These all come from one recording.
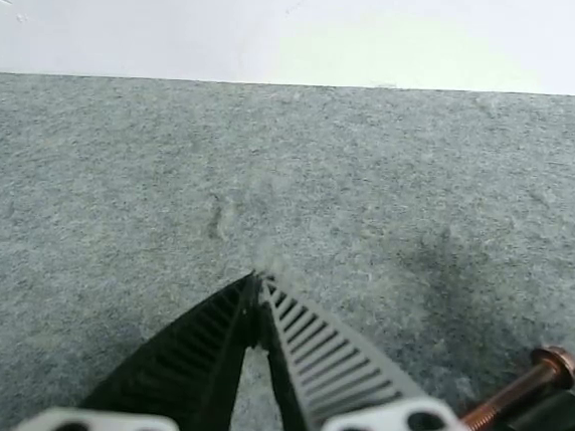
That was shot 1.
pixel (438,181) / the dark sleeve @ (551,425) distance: 178mm.
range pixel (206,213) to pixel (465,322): 167mm.
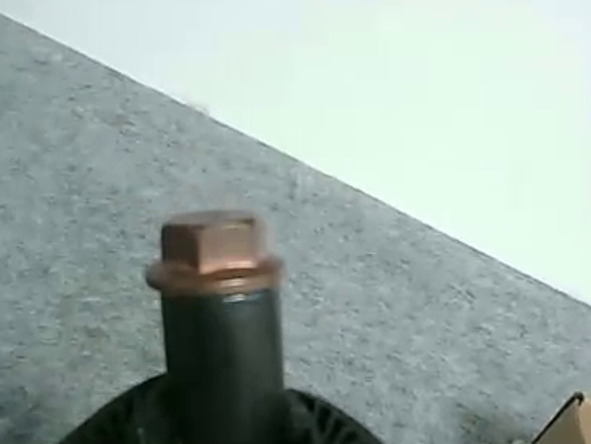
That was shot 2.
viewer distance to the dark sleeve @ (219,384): 107mm.
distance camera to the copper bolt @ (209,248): 108mm.
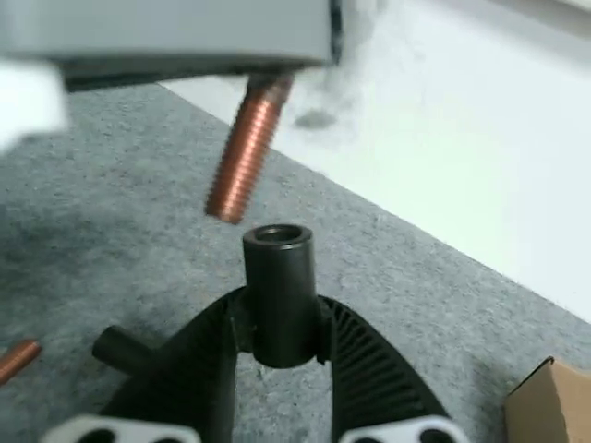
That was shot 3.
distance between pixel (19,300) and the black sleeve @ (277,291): 184mm.
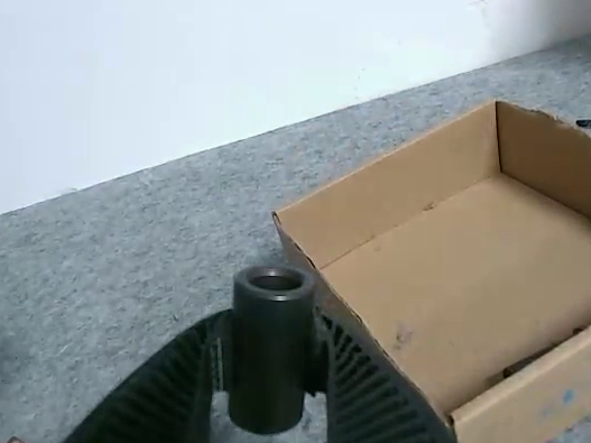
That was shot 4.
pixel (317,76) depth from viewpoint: 440mm.
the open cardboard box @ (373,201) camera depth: 291mm.
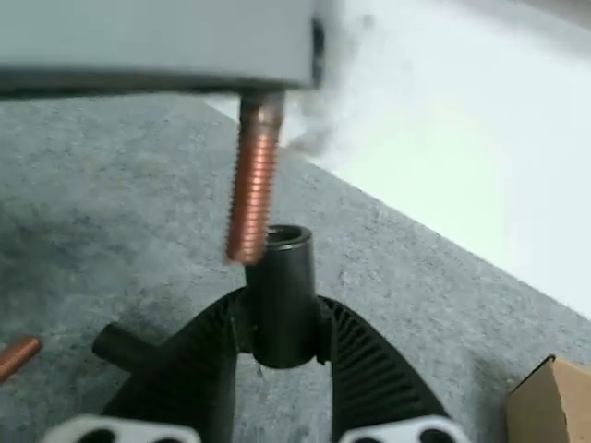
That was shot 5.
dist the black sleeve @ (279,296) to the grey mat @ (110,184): 261mm.
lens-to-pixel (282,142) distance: 490mm.
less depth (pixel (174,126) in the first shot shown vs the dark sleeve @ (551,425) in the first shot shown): The dark sleeve @ (551,425) in the first shot shown.
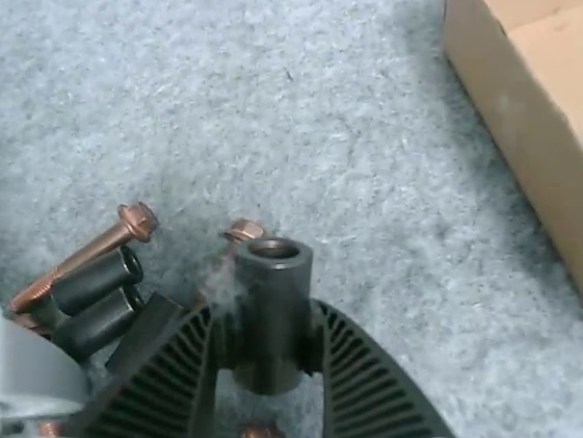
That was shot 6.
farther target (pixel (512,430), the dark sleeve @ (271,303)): Pixel (512,430).
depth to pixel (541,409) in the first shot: 187mm.
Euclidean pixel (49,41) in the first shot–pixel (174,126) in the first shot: 176mm.
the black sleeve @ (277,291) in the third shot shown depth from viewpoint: 108mm.
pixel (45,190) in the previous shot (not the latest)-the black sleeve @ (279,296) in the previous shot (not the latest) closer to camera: The black sleeve @ (279,296) in the previous shot (not the latest).
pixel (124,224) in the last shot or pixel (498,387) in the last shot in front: Pixel (498,387) in the last shot.
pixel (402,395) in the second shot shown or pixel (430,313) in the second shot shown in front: Pixel (402,395) in the second shot shown.
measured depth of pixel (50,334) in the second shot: 261mm.
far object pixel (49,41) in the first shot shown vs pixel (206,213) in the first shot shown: Pixel (49,41) in the first shot shown.
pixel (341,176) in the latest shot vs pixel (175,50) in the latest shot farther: Pixel (175,50) in the latest shot.
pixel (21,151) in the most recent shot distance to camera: 261mm.
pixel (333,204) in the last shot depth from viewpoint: 195mm.
